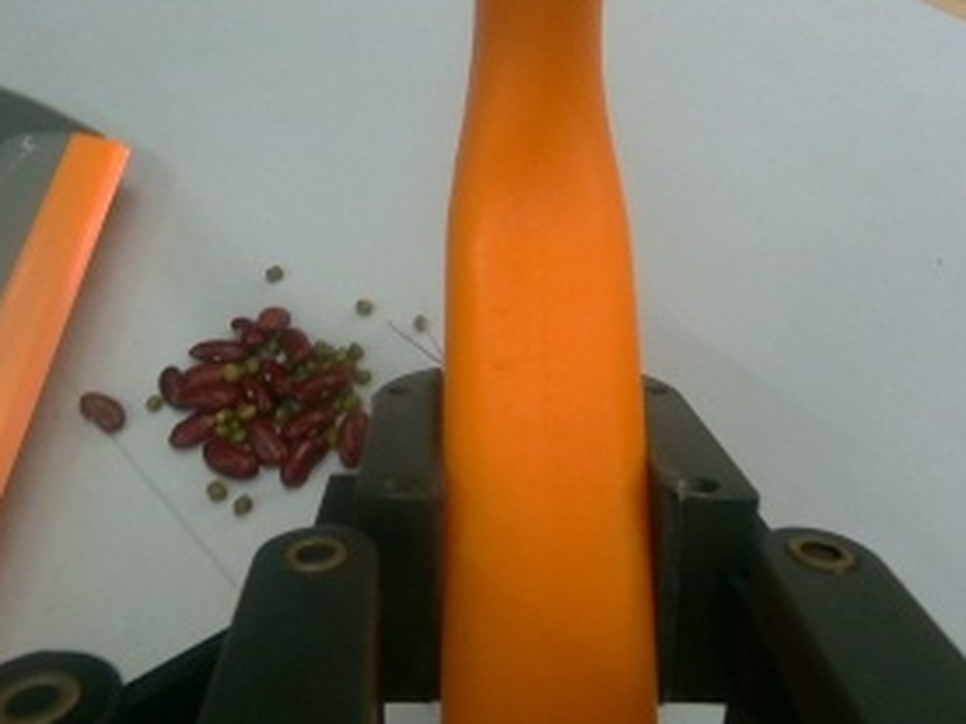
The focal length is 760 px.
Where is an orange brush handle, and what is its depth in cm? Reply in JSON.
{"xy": [551, 645], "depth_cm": 7.6}
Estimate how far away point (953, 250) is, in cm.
21.8
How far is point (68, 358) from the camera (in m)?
0.219
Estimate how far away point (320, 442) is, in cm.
19.9
